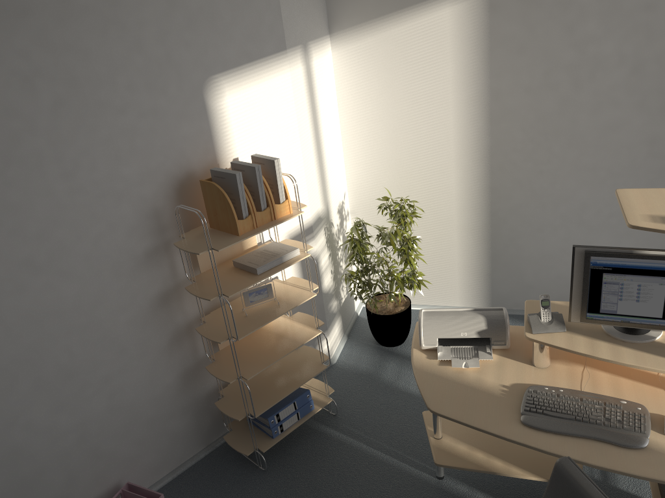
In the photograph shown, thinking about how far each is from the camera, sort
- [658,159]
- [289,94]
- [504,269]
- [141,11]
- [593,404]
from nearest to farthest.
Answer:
[593,404]
[141,11]
[289,94]
[658,159]
[504,269]

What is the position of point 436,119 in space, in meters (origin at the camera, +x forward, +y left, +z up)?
(3.97, -0.72, 0.89)

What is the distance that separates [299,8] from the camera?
3409 mm

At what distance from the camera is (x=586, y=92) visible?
3.61 m

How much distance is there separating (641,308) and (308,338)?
1696 mm

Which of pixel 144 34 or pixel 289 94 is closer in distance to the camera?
pixel 144 34

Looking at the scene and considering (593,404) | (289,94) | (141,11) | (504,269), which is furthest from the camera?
(504,269)

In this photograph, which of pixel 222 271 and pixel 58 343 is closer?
pixel 58 343

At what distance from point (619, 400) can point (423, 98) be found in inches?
92.3

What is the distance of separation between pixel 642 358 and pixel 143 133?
2426mm

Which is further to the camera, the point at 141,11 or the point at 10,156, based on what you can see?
the point at 141,11

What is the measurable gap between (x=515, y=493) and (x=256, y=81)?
100 inches

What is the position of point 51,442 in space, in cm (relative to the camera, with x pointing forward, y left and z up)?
(274, 134, -92)

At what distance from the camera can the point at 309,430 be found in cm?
351

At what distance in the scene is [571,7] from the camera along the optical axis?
3442mm

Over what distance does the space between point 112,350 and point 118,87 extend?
127cm

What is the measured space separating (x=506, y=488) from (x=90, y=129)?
2668 millimetres

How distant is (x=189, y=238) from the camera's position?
287cm

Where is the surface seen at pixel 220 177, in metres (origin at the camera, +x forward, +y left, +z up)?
(2.85, 0.55, 0.35)

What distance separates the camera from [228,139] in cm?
310

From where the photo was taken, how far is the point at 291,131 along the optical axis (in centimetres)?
340

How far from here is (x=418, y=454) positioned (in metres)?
3.22

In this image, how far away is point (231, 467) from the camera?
331 centimetres
